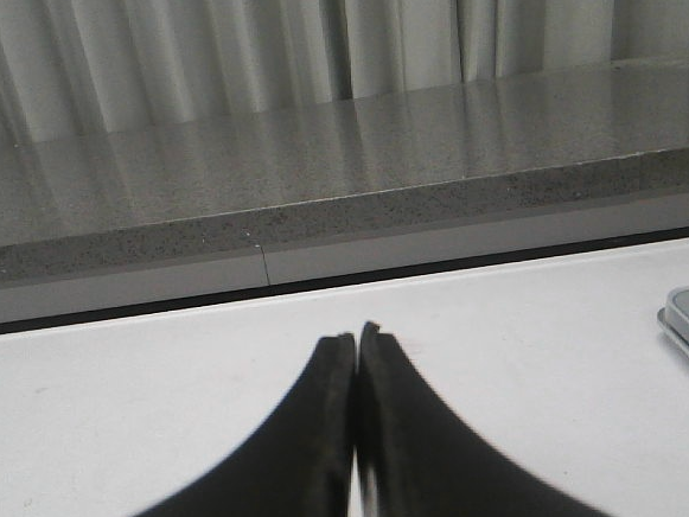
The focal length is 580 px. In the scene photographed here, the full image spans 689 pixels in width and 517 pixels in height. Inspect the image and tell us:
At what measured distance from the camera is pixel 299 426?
0.08 m

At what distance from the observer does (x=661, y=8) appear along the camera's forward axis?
110.2 centimetres

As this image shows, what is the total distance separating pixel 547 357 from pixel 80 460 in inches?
13.58

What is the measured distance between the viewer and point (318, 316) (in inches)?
21.74

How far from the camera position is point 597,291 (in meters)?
0.52

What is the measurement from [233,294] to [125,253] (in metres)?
0.11

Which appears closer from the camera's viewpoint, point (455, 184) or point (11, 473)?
point (11, 473)

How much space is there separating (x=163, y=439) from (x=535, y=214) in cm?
39.7

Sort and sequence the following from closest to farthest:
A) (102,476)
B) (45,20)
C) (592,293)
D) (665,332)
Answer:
(102,476) → (665,332) → (592,293) → (45,20)

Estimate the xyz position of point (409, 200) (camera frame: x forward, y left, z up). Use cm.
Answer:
(56.6, -6.4, 5.6)

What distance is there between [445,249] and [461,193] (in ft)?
0.21

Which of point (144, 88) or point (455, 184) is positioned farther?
point (144, 88)

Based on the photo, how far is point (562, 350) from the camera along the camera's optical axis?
1.468ft

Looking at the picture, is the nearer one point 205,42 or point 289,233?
point 289,233

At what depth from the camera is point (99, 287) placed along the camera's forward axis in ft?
1.98

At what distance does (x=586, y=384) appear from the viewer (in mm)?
408

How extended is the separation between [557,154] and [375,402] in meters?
0.55

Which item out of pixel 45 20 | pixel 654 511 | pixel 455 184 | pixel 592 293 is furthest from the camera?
pixel 45 20

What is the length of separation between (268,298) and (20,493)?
0.27m

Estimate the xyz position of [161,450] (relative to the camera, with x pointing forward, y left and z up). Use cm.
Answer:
(41.3, 12.6, -13.2)

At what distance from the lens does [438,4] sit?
105.2 centimetres

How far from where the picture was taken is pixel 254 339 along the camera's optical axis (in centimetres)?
52.9

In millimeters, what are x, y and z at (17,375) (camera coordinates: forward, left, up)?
(535, 293, -104)
